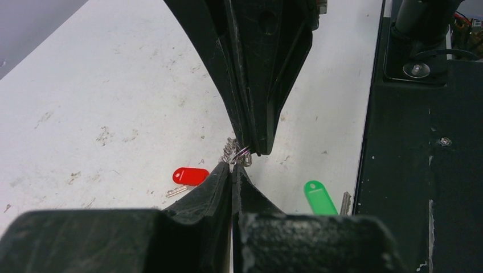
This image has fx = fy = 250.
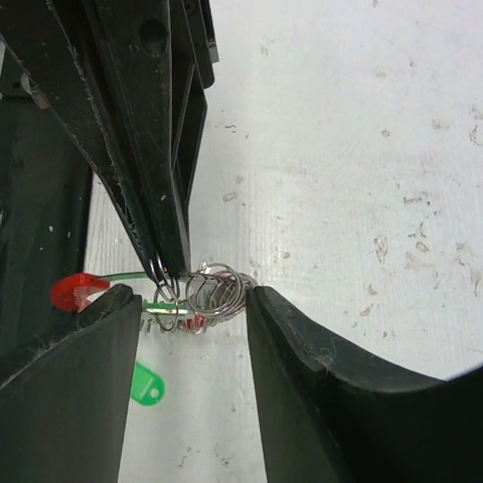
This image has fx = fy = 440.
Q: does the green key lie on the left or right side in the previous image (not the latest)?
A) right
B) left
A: A
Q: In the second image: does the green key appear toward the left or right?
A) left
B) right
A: A
